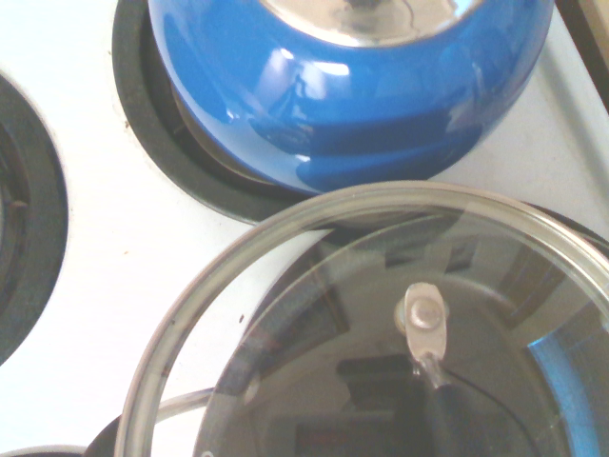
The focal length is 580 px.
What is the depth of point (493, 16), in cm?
18.9
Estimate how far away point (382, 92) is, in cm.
19.1
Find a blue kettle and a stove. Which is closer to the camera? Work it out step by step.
Blue kettle: at (324, 95), depth ≈ 19.1 cm
Stove: at (145, 230), depth ≈ 28.7 cm
Comparison: 19.1 < 28.7
Answer: blue kettle
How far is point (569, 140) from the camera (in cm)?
30.7
